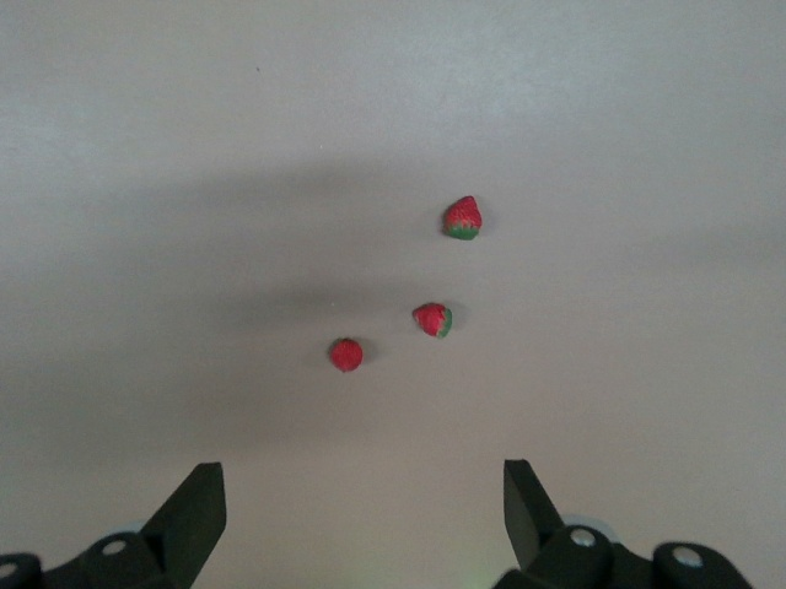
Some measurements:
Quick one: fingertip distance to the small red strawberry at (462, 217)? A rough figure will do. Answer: approx 0.28 m
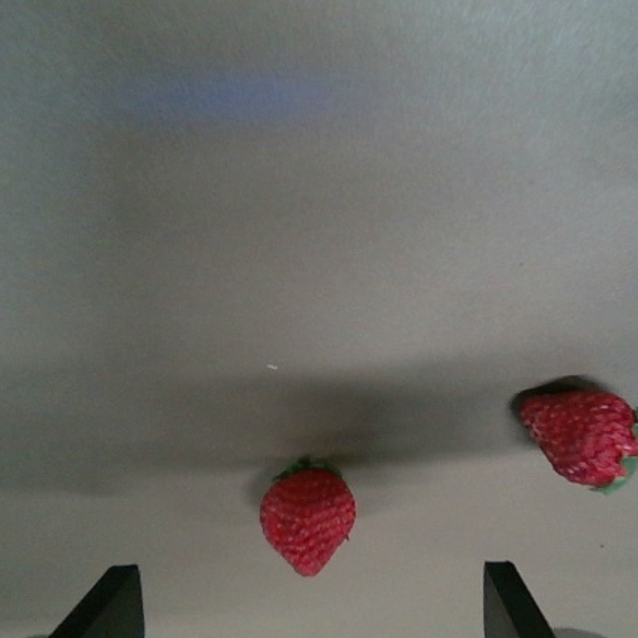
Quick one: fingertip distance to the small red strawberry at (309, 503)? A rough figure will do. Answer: approx 0.03 m
